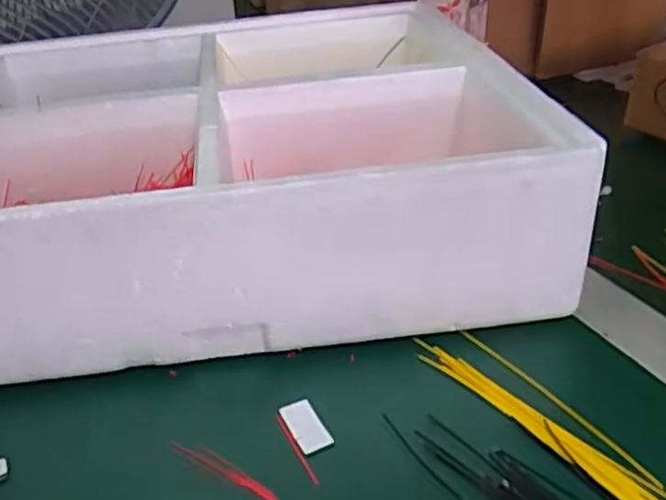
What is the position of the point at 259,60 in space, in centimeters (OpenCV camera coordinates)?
(-6.6, -17.0, 58.6)

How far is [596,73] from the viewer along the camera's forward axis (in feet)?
2.484

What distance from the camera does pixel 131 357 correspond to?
355 mm

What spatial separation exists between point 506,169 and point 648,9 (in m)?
0.558

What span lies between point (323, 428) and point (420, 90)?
0.241 m

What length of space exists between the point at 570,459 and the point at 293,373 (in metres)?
0.138

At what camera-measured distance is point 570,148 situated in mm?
330

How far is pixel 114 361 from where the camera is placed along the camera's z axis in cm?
35.5

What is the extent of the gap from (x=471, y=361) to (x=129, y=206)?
0.646 feet

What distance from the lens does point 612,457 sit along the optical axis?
31.5cm

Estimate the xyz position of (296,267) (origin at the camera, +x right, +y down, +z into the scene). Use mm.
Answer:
(-18, 9, 334)

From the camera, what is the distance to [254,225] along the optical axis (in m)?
0.315

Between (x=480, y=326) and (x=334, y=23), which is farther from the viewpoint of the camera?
(x=334, y=23)

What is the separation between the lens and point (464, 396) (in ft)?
1.144

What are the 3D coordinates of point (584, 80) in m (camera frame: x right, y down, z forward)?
(0.277, -0.189, 0.756)

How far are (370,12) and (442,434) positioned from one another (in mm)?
395

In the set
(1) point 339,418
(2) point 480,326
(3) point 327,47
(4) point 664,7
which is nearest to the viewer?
(1) point 339,418

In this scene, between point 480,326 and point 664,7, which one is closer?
point 480,326

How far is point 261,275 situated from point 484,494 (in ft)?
0.453

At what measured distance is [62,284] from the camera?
32.3 cm

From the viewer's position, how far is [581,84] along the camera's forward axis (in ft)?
2.442

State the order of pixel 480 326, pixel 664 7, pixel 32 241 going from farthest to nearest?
pixel 664 7 → pixel 480 326 → pixel 32 241

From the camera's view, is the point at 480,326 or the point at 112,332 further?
the point at 480,326
